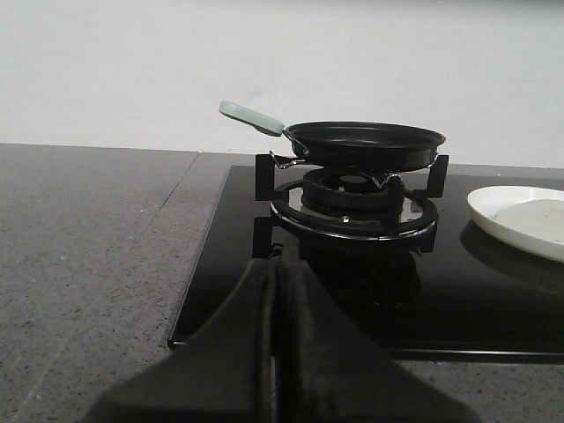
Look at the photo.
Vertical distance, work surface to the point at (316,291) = 116 mm
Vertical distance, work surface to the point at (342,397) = 125 mm
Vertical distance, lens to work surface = 167 mm
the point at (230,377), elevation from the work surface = 124 mm
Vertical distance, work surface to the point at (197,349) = 121 mm
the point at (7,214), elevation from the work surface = 0 mm
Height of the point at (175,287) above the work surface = 0 mm
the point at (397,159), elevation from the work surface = 80 mm
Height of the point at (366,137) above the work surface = 72 mm
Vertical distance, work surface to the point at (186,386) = 125 mm
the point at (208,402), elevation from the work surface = 126 mm
